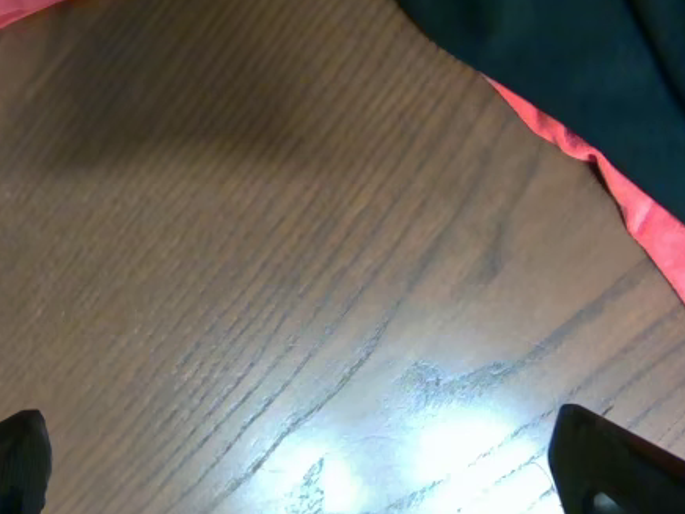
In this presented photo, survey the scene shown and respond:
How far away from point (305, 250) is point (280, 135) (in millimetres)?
45

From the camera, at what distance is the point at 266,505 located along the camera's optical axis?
0.21 metres

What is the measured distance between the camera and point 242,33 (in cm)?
18.9

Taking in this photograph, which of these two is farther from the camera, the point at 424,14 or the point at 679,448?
the point at 679,448

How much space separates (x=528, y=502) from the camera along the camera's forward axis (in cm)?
21.8

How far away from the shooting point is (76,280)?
0.19 metres

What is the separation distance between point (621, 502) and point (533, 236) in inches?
5.66

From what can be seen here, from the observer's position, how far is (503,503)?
0.713 ft

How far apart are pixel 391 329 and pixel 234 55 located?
12.2 cm

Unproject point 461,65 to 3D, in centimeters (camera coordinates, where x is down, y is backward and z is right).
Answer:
(-7.3, -19.8, 4.4)

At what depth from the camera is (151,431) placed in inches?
7.86

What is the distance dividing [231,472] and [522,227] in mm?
153

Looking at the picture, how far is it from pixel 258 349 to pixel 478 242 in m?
0.10

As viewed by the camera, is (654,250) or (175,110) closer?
(175,110)

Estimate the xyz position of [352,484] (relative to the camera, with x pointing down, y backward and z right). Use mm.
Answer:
(94, -210, 4)

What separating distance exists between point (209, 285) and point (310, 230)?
4.5 centimetres

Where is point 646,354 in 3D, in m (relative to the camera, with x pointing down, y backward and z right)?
(0.040, -0.217, 0.123)

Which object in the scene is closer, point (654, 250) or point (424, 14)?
point (424, 14)

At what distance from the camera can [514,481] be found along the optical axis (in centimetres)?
21.7

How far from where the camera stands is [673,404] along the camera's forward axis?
0.22 meters

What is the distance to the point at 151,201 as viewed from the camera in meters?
0.19
